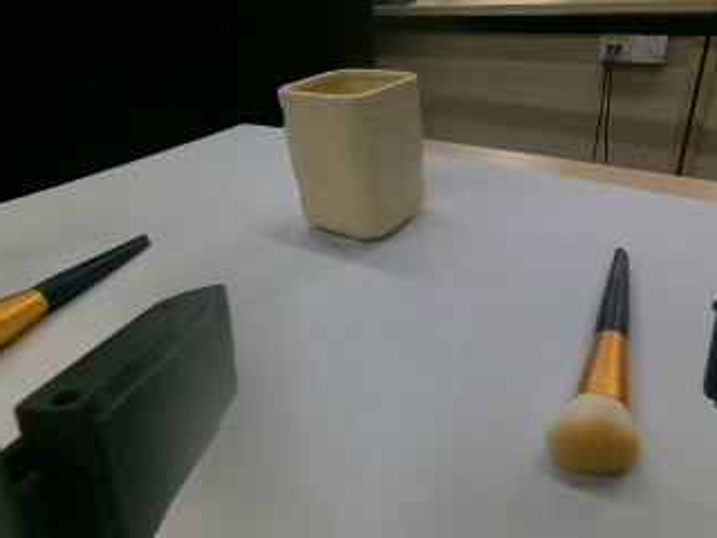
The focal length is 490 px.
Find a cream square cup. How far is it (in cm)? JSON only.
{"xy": [352, 151], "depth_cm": 32.5}
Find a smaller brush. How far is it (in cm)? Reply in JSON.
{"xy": [606, 359], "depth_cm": 22.6}
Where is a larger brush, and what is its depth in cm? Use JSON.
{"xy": [16, 308], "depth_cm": 29.0}
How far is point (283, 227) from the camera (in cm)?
39.8
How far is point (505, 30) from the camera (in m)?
1.115
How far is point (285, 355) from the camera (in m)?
0.264
